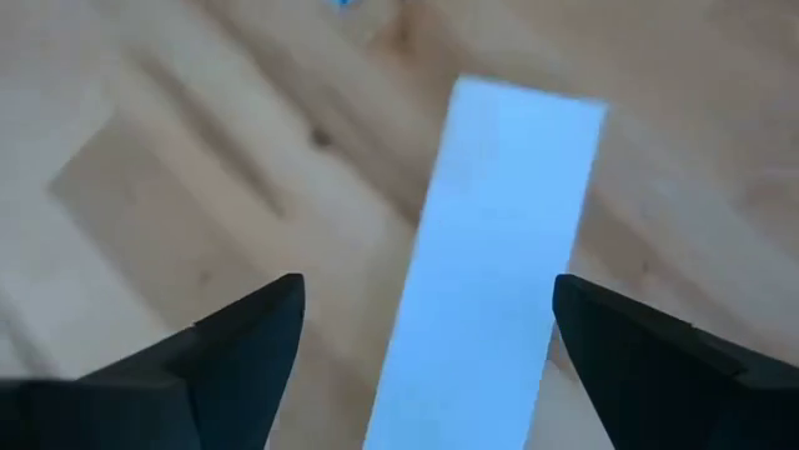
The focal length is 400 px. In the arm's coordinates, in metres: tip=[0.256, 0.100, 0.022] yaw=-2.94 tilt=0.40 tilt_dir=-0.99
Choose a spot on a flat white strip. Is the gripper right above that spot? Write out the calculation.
Flat white strip: at (499, 251)
Spot straight below the gripper: (441, 280)
Error right in the picture ≈ 0.021 m
Error up in the picture ≈ 0.011 m
Picture right, in the arm's axes = (cos(yaw), sin(yaw)) = (cos(-2.94), sin(-2.94)) = (-0.980, -0.200)
Picture up, in the arm's axes = (-sin(yaw), cos(yaw)) = (0.200, -0.980)
Move = error right · picture right + error up · picture up = 0.021 · (-0.980, -0.200) + 0.011 · (0.200, -0.980) = (-0.018, -0.015) m
Goal = tip + move = (0.256, 0.100) + (-0.018, -0.015) = (0.238, 0.085) m
Distance to move = √((-0.018)² + (-0.015)²) = 0.023 m
Lined up (within 0.02 m)? 0.023 ≥ 0.02, so no
